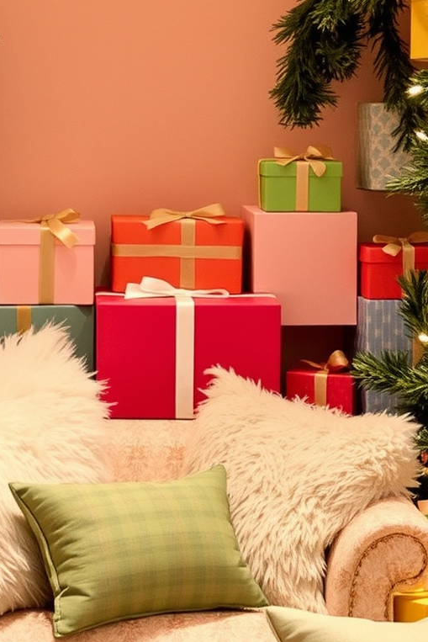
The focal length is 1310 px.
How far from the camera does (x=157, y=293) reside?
3.56 meters

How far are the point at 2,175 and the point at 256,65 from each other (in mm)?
805

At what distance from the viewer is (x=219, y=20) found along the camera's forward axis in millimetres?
3771

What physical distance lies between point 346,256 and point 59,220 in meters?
0.79

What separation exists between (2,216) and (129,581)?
1.34m

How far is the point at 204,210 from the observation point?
3.67 metres

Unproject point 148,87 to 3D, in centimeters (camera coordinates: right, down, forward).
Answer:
(-19, -68, 379)

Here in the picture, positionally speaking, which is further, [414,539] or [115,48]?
[115,48]

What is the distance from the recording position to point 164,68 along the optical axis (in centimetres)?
378

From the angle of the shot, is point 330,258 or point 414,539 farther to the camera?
point 330,258

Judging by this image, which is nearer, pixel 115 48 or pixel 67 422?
pixel 67 422

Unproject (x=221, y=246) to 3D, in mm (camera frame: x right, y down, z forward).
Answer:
(21, -207, 3605)

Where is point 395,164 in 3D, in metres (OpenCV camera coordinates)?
(0.49, -0.42, 3.53)

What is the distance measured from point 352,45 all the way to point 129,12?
0.67 m

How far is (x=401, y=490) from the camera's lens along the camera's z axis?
3.09 meters

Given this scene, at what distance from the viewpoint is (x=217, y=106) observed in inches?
150

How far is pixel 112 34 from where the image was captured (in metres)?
3.76

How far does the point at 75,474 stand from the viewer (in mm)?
3115

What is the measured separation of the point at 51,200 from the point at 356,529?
1422 millimetres

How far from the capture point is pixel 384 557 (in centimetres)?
292

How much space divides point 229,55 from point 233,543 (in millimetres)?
1508
